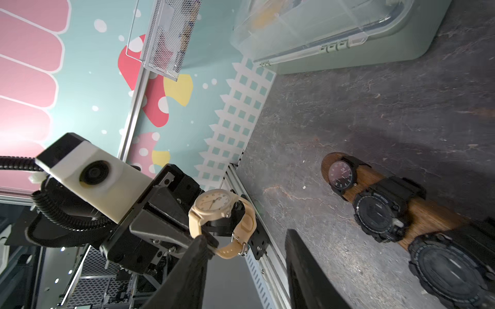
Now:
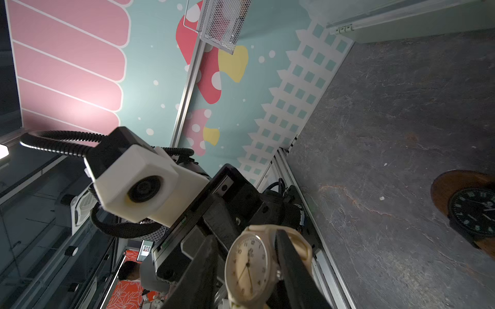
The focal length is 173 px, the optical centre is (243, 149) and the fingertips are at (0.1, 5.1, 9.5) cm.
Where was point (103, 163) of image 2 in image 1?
[56, 156]
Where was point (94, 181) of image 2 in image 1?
[49, 170]
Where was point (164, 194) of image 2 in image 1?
[112, 179]
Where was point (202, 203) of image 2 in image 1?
[147, 194]
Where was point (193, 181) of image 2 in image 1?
[138, 177]
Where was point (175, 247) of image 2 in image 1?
[124, 230]
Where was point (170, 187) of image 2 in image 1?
[117, 173]
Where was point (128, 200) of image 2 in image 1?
[81, 180]
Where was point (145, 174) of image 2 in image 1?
[95, 159]
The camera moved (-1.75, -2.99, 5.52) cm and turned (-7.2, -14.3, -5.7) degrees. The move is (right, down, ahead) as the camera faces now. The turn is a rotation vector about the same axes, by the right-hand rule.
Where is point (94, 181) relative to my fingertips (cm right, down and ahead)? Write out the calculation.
In image 1: (49, 170)
Lens distortion: small
With the camera's turn undone = (49, 170) rotated by (7.2, 14.3, 5.7) degrees = (127, 132)
Parallax in y = 132 − 181 = -49 px
Pixels from centre = 132 − 149 = -17 px
Depth = (focal length × move down − pixels from centre × move ahead) / parallax = (173 × (-2.99) − (-17) × 5.52) / (-49) = (-517.27 − (-93.84)) / (-49) = -423.43 / (-49) = 8.6 cm
Right of the camera = (x − centre x) × depth / focal length = (94 − 243) × 8.6 / 173 = -7.4 cm
Down from the camera = (y − centre y) × depth / focal length = (181 − 149) × 8.6 / 173 = 1.6 cm
From the fingertips = (right, down, depth) − fingertips = (-7.4, 1.6, 8.6) − (0.1, 5.1, 9.5) = (-7.5, -3.5, -0.9) cm
Between the fingers? no
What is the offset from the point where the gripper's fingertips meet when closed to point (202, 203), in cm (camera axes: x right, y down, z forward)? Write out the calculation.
In image 1: (147, 194)
Lens distortion: small
With the camera's turn undone = (147, 194) rotated by (7.2, 14.3, 5.7) degrees = (196, 162)
Parallax in y = 162 − 203 = -41 px
Pixels from centre = 162 − 149 = 13 px
Depth = (focal length × move down − pixels from centre × move ahead) / parallax = (173 × (-2.99) − 13 × 5.52) / (-41) = (-517.27 − 71.76) / (-41) = -589.03 / (-41) = 14.4 cm
Right of the camera ≈ -3.4 cm
Down from the camera ≈ 4.1 cm
From the fingertips = (right, down, depth) − fingertips = (-3.4, 4.1, 14.4) − (0.1, 5.1, 9.5) = (-3.5, -1.0, 4.9) cm
Between the fingers? no
